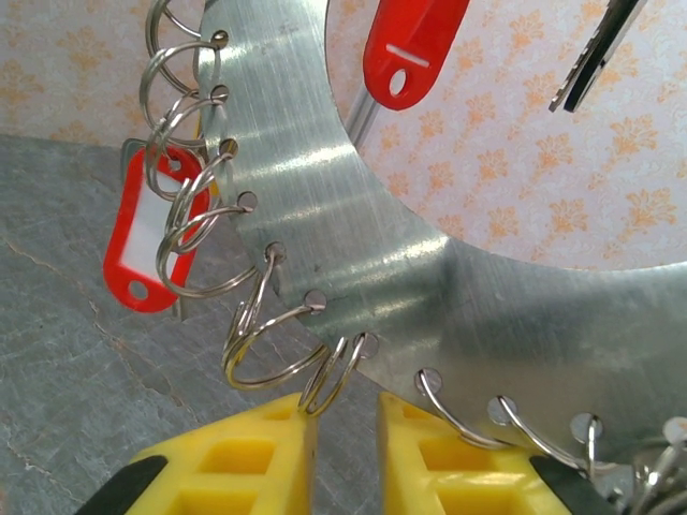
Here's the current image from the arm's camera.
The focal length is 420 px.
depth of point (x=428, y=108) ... 744 mm
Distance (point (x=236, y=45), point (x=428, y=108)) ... 726 mm
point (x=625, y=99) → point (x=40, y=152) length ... 707 mm
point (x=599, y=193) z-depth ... 552 mm
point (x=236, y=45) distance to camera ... 72 mm
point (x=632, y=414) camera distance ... 60 mm
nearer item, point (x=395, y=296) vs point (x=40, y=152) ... point (x=395, y=296)
